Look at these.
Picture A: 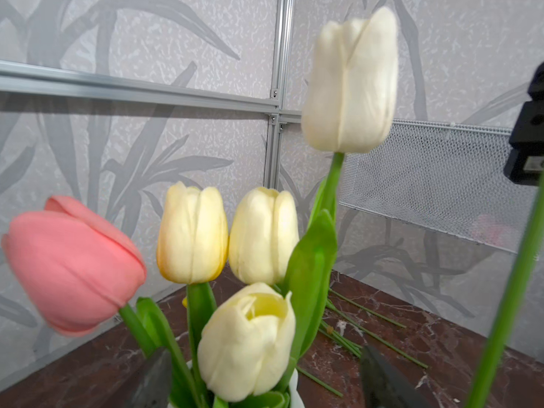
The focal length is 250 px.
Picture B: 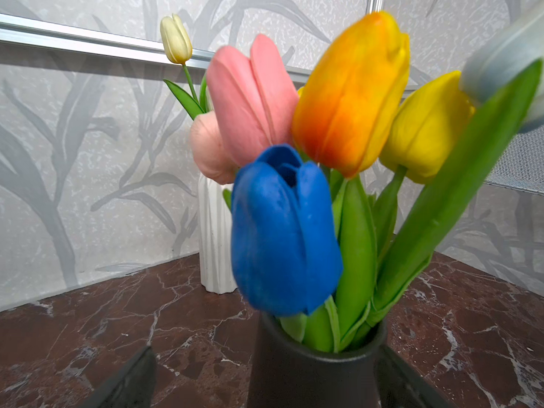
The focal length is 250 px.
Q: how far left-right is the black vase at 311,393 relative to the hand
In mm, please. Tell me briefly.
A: 23 mm right, approximately.
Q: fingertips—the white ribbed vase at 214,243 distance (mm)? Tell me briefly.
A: That's about 348 mm.
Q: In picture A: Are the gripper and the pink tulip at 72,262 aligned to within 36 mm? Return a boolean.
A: false
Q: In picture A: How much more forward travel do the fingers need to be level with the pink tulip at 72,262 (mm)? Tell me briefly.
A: 7 mm forward.
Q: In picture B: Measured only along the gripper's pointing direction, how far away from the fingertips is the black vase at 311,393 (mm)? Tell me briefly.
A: The black vase at 311,393: 9 mm.
